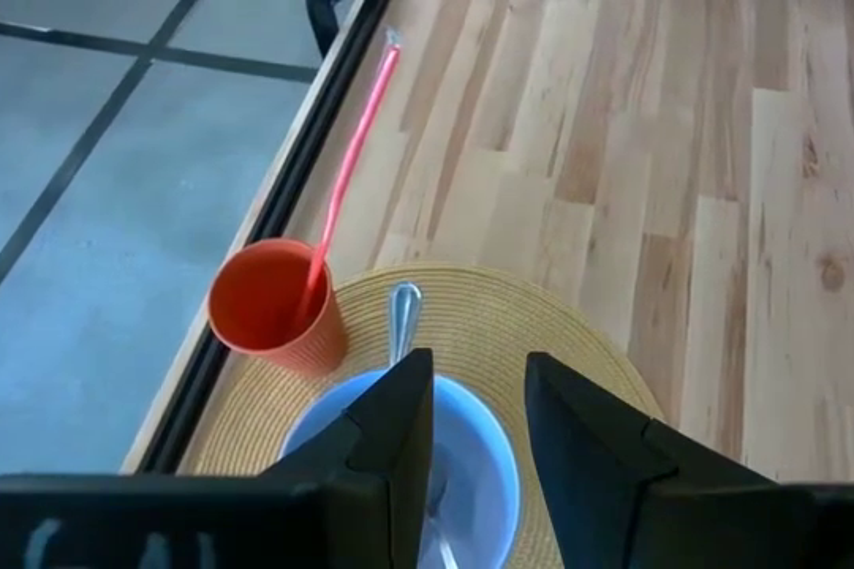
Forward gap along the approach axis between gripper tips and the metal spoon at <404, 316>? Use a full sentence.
Measured along the approach axis, the fingertips are short of the metal spoon at <404, 316> by 0.21 m.

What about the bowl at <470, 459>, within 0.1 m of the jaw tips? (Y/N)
N

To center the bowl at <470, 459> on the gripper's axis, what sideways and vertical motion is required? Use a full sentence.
The alignment correction needed for the bowl at <470, 459> in gripper coordinates is 0.01 m to the right and 0.18 m down.

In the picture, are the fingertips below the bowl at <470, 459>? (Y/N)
N.

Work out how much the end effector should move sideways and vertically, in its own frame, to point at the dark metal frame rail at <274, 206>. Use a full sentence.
The in-plane displacement from the gripper axis to the dark metal frame rail at <274, 206> amounts to 0.17 m to the left and 0.04 m down.

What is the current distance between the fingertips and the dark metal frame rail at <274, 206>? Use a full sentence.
The gap from the gripper tips to the dark metal frame rail at <274, 206> is around 0.42 m.

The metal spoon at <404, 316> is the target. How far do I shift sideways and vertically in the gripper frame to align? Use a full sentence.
Aligning the claw with the metal spoon at <404, 316> in the gripper's frame takes 0.04 m to the left and 0.07 m down.

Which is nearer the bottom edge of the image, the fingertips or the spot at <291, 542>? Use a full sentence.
The spot at <291, 542> is closer to the bottom edge than the fingertips.

